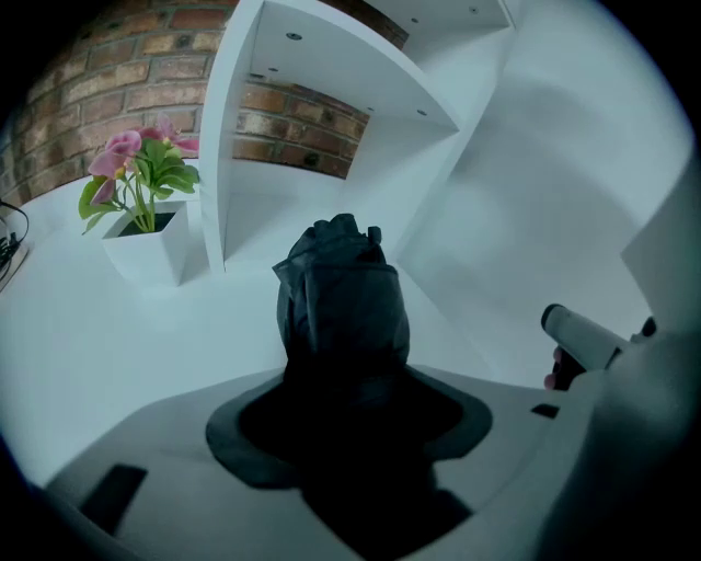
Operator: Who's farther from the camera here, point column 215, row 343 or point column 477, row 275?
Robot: Point column 477, row 275.
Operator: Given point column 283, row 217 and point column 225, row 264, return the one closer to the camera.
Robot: Point column 225, row 264.
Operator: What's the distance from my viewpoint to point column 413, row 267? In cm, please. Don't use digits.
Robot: Forty-nine centimetres.
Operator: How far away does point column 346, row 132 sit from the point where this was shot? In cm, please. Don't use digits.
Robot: Thirty-six centimetres.
